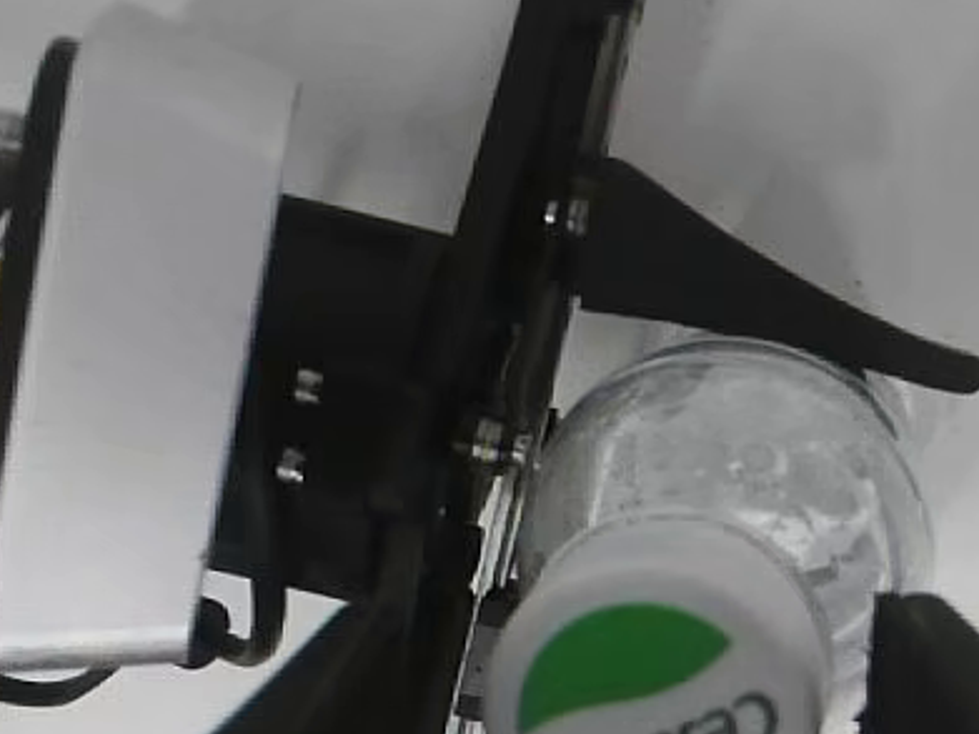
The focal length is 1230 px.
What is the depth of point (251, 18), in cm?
28.7
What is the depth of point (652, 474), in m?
0.168
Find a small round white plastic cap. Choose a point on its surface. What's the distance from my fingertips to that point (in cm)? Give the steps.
Where the fingertips would meet: pixel (637, 693), depth: about 12.1 cm
Small round white plastic cap: pixel (662, 662), depth: about 10.6 cm
Ahead = object depth - fingertip depth = 10.6 - 12.1 = -1.5 cm
Right of the fingertips: about 0.2 cm
Down from the fingertips: about -0.6 cm
Total distance = sqrt(ahead^2 + right^2 + down^2) = sqrt((-1.5)^2 + 0.2^2 + (-0.6)^2) = 1.6 cm
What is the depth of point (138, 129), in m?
0.126
